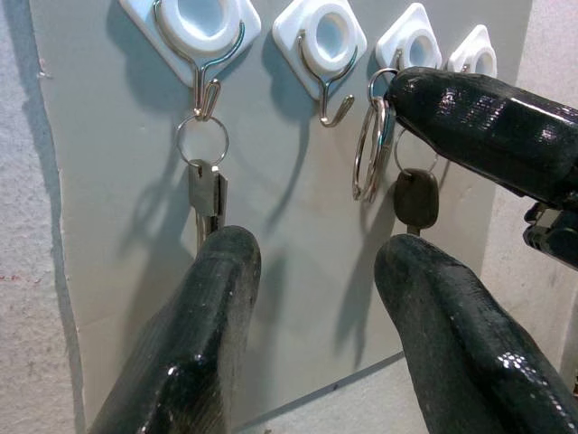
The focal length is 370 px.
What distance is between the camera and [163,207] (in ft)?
0.48

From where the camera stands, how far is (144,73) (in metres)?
0.13

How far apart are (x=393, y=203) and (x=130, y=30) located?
158 mm

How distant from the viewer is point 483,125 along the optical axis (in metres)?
0.13

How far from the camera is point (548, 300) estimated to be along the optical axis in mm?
427

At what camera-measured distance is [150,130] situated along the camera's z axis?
13.8 centimetres

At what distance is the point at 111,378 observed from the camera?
0.511 ft

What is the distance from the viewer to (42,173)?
12.6cm

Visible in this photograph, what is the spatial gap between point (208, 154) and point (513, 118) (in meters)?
0.11

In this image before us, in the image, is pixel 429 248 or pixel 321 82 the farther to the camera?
pixel 321 82

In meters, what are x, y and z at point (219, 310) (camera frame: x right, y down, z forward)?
(-0.012, 0.016, 0.064)

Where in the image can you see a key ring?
[368,150]

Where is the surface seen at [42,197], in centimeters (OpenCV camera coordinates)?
(-8.5, -0.6, 12.8)

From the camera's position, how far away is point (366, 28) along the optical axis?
181 millimetres

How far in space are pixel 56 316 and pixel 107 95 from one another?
0.08 m

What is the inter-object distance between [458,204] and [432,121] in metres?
0.14

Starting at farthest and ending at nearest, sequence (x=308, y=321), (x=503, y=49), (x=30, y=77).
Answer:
(x=503, y=49) → (x=308, y=321) → (x=30, y=77)

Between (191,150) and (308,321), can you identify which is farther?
(308,321)

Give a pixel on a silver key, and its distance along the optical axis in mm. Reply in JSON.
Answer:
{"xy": [205, 185], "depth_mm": 138}
